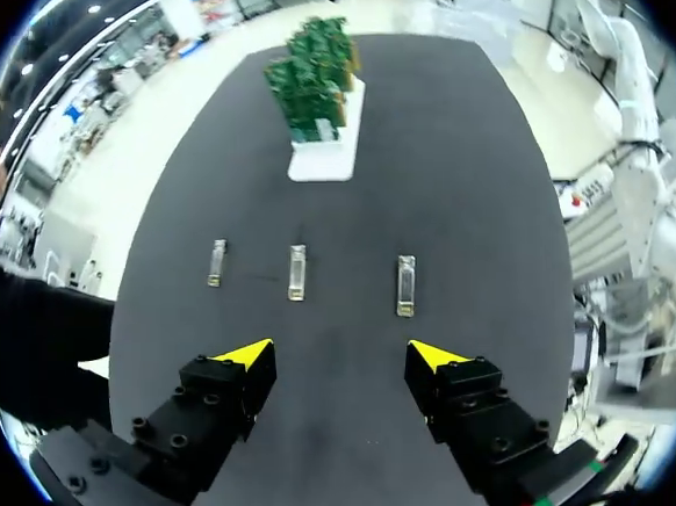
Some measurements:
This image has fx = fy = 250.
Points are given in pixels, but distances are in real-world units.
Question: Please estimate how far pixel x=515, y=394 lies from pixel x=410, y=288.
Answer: Roughly 0.17 m.

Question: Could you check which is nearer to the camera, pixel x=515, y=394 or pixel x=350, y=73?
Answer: Pixel x=515, y=394 is nearer.

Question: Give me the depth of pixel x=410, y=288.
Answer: Around 0.23 m.

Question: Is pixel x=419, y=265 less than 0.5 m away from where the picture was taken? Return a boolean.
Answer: True

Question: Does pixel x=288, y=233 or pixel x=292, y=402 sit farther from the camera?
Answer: That would be pixel x=288, y=233.

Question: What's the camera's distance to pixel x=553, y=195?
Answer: That's 0.23 m.

